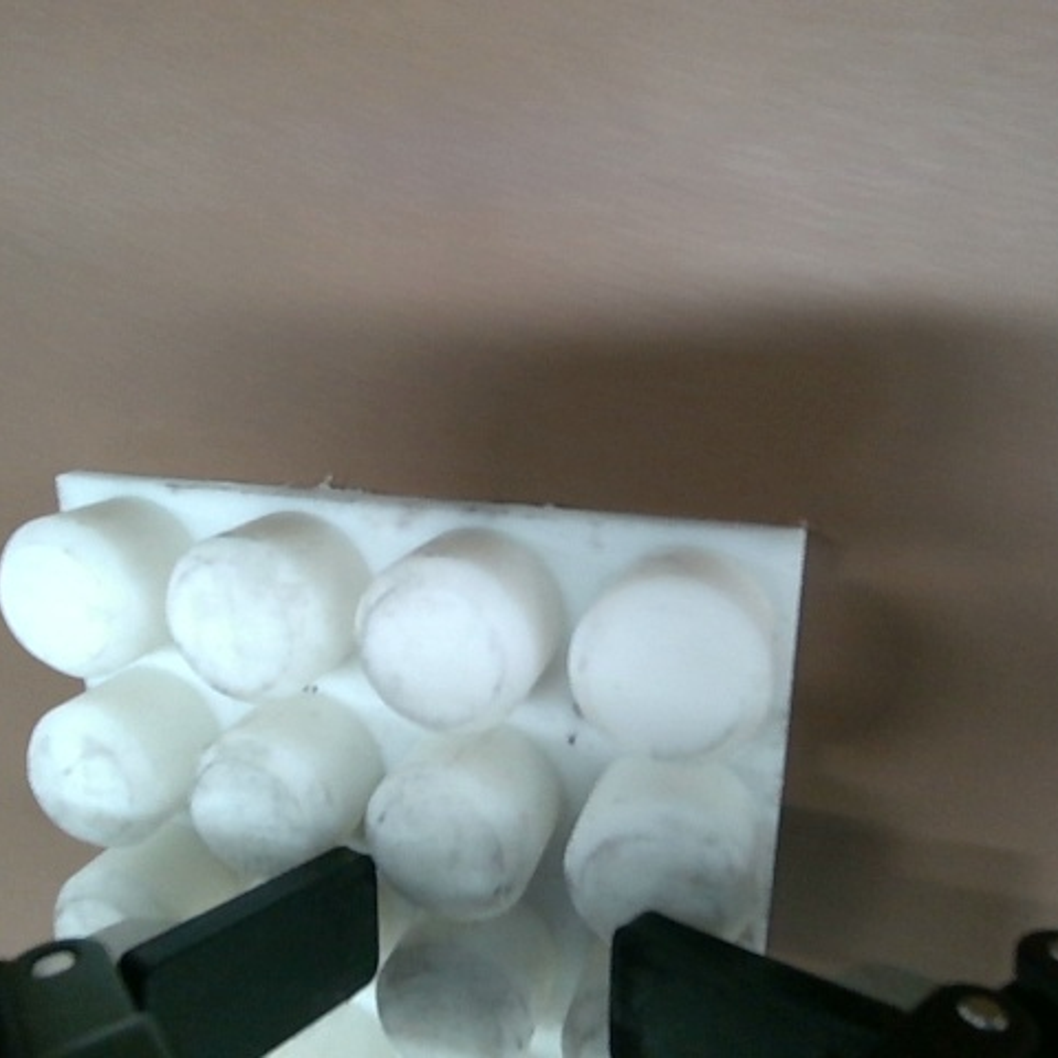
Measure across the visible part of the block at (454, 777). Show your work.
True span: about 12.2 cm
Edges: (30, 741), (779, 805)
Span in pixels = sqrt((779 - 30)^2 + (805 - 741)^2) = 752 px
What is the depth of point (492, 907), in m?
0.128
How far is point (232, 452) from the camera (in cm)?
14.6
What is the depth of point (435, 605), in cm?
11.9
